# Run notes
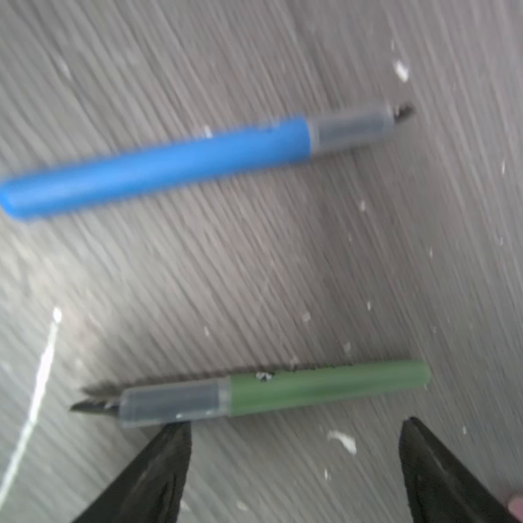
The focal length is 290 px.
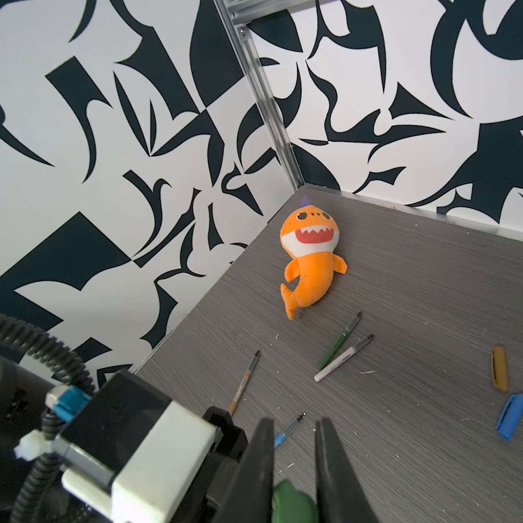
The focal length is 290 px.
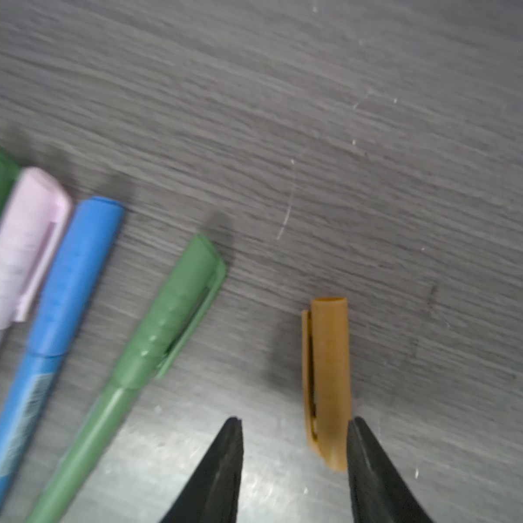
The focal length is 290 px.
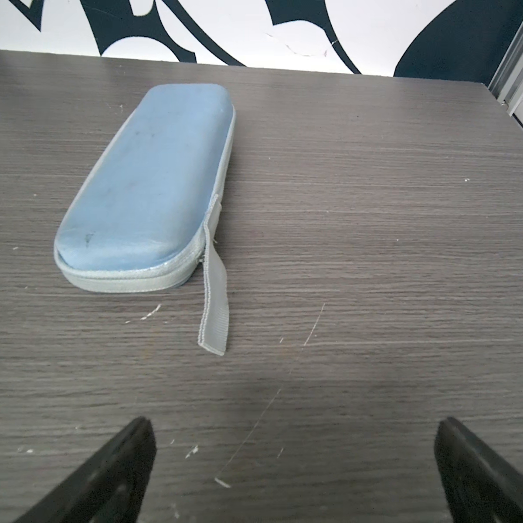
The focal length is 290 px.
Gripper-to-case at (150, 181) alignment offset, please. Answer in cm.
left: 8.2, up: 5.2
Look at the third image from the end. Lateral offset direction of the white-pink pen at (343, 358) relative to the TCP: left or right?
right
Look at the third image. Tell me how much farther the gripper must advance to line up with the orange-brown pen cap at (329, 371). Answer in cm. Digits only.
1.4
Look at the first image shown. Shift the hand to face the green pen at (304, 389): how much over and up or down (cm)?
right: 0.4, up: 0.2
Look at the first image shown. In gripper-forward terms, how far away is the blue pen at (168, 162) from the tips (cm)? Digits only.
2.1
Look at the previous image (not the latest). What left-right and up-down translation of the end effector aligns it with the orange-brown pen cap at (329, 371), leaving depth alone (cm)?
right: 1.3, up: 1.0
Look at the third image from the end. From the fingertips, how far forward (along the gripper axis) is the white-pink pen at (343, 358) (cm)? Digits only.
31.3
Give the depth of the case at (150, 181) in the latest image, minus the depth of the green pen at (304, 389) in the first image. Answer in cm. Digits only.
6.3
